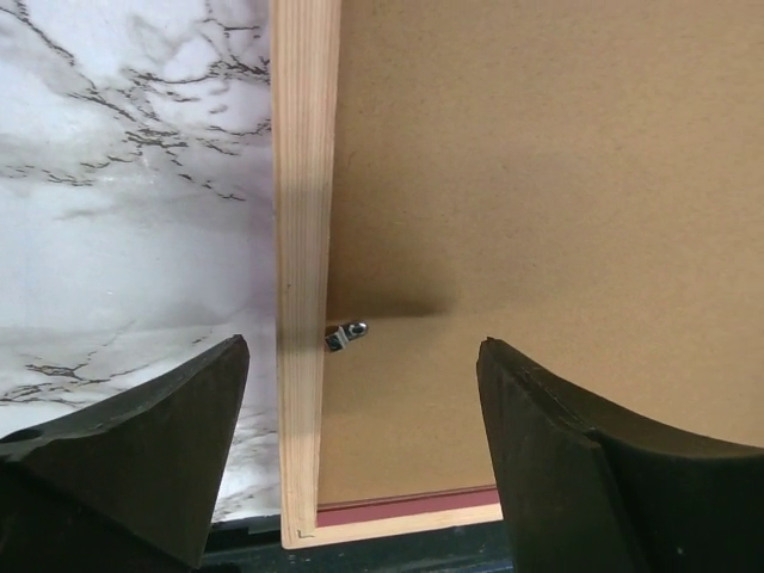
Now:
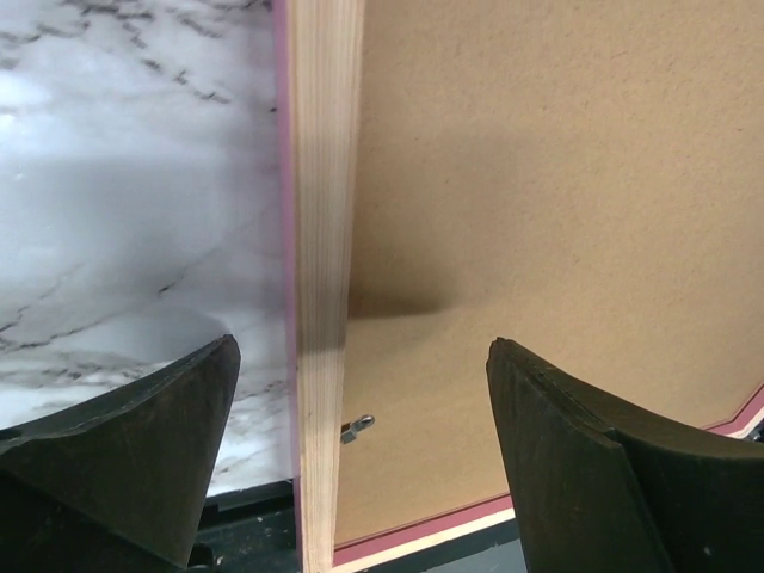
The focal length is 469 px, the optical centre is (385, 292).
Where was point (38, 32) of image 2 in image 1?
[108, 160]
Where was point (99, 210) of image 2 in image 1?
[148, 281]
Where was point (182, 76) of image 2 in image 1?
[208, 183]
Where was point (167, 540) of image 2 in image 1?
on the gripper
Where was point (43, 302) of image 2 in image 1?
[106, 349]
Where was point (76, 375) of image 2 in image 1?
hidden
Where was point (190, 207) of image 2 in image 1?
[216, 278]
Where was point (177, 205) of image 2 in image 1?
[206, 277]
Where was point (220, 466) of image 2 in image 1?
[246, 492]
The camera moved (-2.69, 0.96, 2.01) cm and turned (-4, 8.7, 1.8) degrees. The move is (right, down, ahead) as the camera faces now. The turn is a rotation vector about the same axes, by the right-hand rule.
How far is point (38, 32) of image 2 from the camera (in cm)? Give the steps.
In image 1: (108, 160)
Lens distortion: small
With the camera's turn undone = (108, 160) rotated by (4, -8.7, -1.8) degrees = (-12, 118)
Shift in y = 118 - 32 = 86 px
Pixels from centre = 118 - 292 = -174 px
Depth = (focal length × move down - pixels from centre × move ahead) / shift = (469 × 0.96 - (-174) × 2.01) / 86 = (450.24 - (-349.74)) / 86 = 799.98 / 86 = 9.3 cm
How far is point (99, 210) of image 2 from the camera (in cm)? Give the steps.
In image 1: (148, 281)
Lens distortion: small
With the camera's turn undone = (148, 281) rotated by (4, -8.7, -1.8) degrees = (48, 255)
Shift in x = 48 - 99 = -51 px
Pixels from centre = 48 - 385 = -337 px
Depth = (focal length × move right - pixels from centre × move ahead) / shift = (469 × (-2.69) - (-337) × 2.01) / (-51) = (-1261.61 - (-677.37)) / (-51) = -584.24 / (-51) = 11.5 cm
